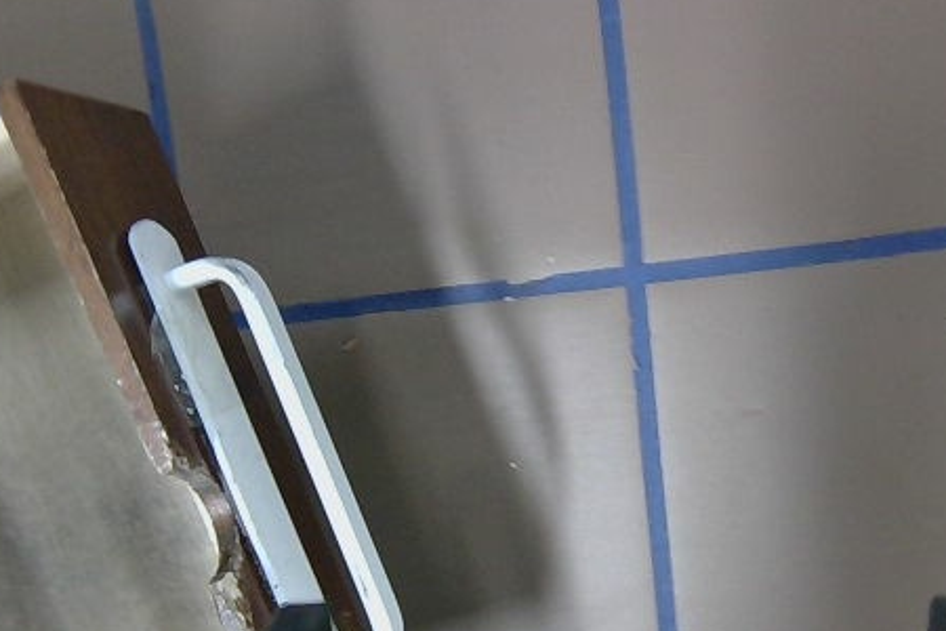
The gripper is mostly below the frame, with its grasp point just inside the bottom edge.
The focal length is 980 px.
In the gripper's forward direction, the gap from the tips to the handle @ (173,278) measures 20.0 cm.
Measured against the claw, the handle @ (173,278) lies left.
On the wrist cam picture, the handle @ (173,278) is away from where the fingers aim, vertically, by 3.6 cm up.
